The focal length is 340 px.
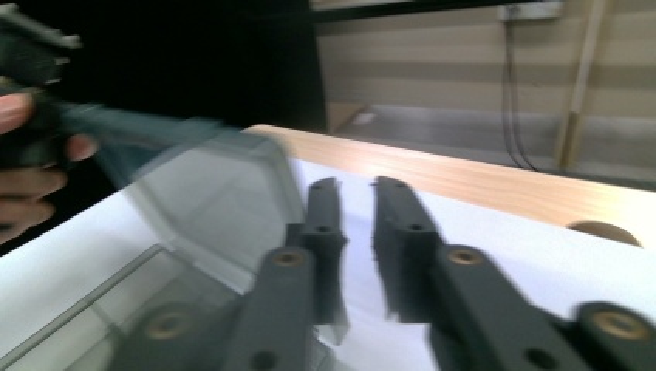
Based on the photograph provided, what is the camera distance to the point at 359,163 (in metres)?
0.459

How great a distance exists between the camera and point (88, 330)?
26.2 cm

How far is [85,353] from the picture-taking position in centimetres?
26.2

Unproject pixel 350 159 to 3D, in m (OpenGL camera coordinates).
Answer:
(0.032, 0.035, -0.471)

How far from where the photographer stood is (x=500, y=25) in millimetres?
1173

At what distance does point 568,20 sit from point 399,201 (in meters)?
1.342

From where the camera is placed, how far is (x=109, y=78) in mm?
780

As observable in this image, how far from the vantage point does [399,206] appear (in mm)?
93

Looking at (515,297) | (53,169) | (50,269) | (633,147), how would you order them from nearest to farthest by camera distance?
(515,297), (53,169), (50,269), (633,147)

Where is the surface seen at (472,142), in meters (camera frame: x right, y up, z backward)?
(0.644, 0.186, -1.488)

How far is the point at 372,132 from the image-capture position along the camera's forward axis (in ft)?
5.772

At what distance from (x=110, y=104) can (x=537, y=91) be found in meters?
1.373

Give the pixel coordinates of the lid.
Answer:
(215,192)

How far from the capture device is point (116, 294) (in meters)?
0.272

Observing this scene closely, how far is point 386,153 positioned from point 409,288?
391mm

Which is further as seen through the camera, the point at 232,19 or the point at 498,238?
the point at 232,19

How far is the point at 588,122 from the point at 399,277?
148.4 cm

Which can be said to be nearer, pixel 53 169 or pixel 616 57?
pixel 53 169
